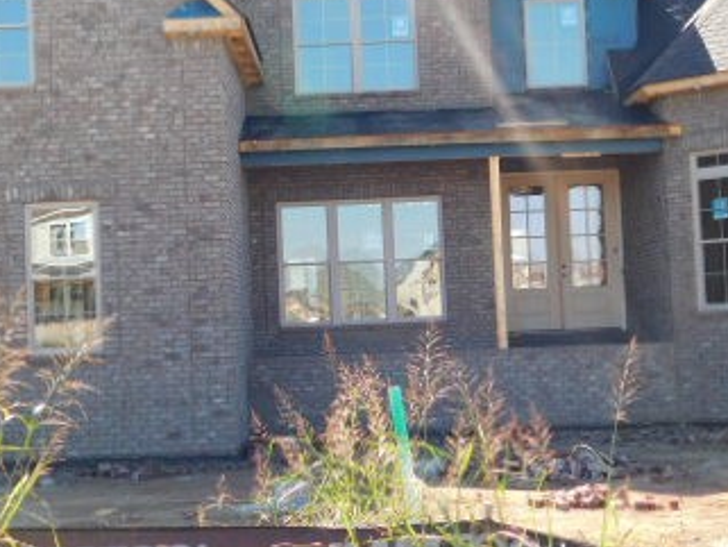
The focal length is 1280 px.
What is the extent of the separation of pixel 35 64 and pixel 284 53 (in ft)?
14.3

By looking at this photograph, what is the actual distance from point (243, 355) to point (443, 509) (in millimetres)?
10263

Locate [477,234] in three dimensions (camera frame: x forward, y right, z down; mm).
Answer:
(18094, 1602, -547)

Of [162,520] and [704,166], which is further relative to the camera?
[704,166]

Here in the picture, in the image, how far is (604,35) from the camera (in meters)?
19.2

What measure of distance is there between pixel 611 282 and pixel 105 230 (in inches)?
325

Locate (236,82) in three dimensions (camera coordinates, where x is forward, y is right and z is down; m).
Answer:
(17.03, -1.70, -2.55)

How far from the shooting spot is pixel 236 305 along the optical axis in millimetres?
15518

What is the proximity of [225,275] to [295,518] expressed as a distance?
7.09 meters

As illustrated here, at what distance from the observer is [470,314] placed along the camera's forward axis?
18093 mm

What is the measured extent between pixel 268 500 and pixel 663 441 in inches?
394

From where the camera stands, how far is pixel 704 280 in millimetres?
16782

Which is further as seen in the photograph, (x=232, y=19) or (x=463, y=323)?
(x=463, y=323)

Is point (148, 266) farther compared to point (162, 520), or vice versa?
point (148, 266)

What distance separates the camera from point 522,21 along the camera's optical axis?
19.2 metres

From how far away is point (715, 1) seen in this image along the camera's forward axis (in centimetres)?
1789

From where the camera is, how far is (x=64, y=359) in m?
15.2

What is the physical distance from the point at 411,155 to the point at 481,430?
1100 centimetres

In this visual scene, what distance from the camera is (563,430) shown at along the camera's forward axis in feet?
55.3

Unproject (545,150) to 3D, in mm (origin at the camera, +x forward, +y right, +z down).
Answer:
(16809, 2386, -1613)

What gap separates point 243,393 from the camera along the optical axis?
15.9 m

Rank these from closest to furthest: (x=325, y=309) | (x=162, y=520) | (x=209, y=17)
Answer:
(x=162, y=520)
(x=209, y=17)
(x=325, y=309)

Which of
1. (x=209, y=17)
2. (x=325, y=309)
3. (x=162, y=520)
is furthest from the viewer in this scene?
(x=325, y=309)
